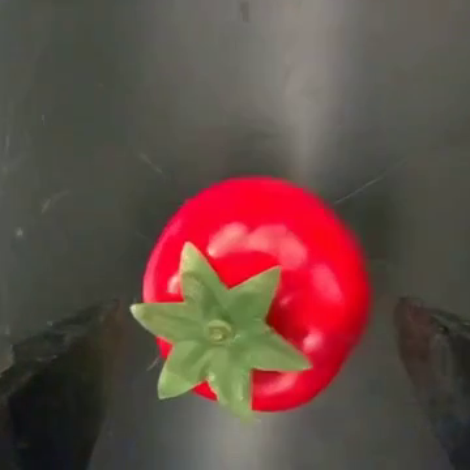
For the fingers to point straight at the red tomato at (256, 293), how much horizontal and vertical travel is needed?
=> 0.2 cm left, 0.8 cm up
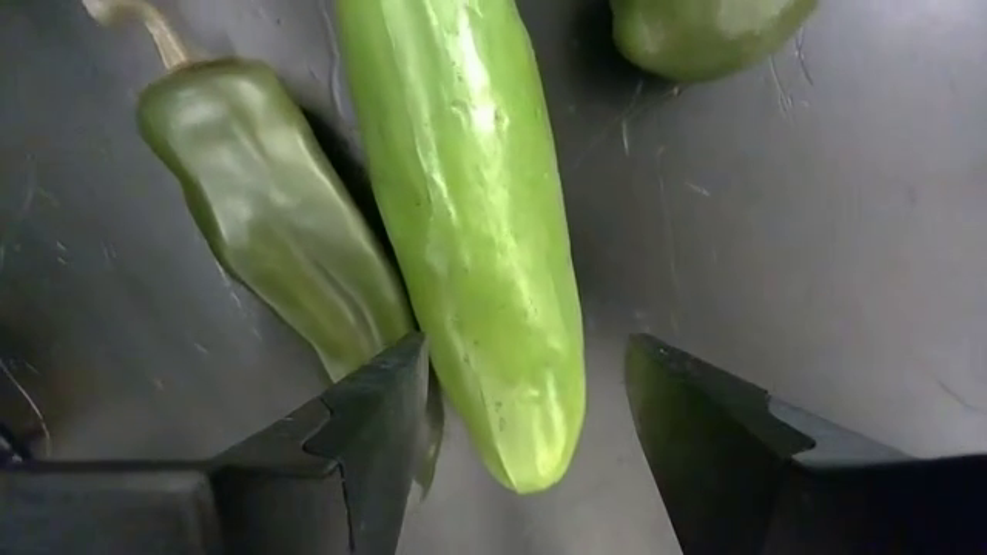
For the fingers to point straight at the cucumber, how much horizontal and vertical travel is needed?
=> 1.8 cm left, 2.2 cm up
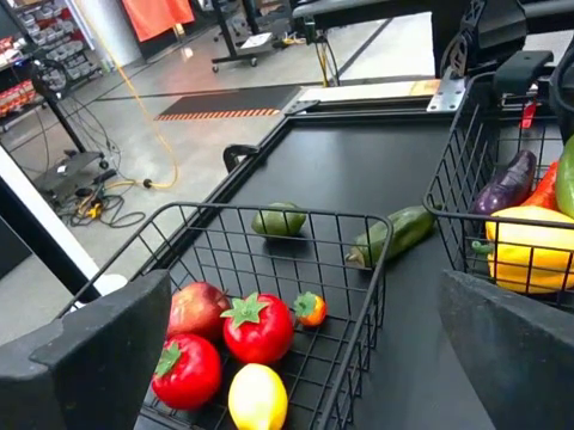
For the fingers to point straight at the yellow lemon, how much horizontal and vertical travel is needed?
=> 2.2 cm left, 19.8 cm down
